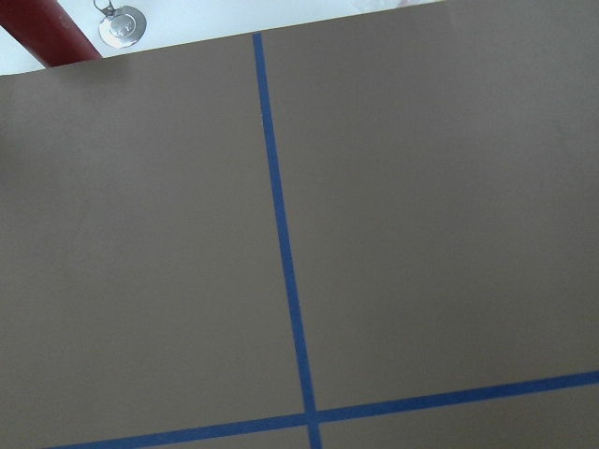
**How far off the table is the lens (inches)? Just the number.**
15.6

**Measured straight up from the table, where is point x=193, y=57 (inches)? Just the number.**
0.0

